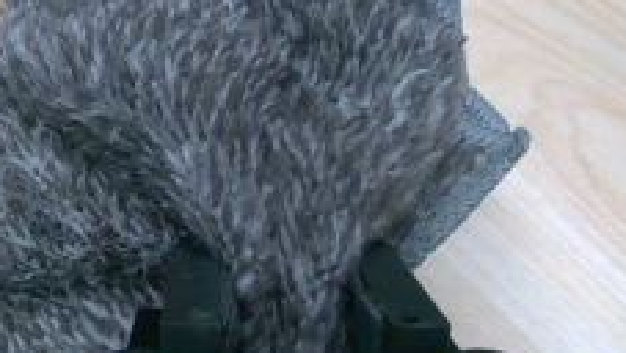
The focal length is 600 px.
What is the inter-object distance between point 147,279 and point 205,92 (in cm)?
3.4

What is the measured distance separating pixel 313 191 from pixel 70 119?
0.140 ft

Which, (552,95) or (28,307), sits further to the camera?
(552,95)

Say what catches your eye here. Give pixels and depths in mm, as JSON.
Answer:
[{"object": "grey cloth", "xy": [221, 142], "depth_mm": 94}]

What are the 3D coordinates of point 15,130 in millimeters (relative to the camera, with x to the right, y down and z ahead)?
(-55, -9, 106)

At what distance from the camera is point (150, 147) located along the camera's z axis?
9.3 centimetres

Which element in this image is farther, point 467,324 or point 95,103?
point 467,324

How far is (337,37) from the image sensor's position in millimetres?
104

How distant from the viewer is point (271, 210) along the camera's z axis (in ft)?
0.301

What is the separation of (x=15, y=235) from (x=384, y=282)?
6.5 cm

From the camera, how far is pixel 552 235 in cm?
18.7

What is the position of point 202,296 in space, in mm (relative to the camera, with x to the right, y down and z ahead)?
(-15, 16, 79)

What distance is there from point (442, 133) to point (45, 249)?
7.1 cm

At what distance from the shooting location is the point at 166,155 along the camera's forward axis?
9.2 centimetres

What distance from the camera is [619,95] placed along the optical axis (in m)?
0.210

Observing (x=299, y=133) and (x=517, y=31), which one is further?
(x=517, y=31)

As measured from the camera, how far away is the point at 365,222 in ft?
0.312

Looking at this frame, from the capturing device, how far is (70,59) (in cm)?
9.7
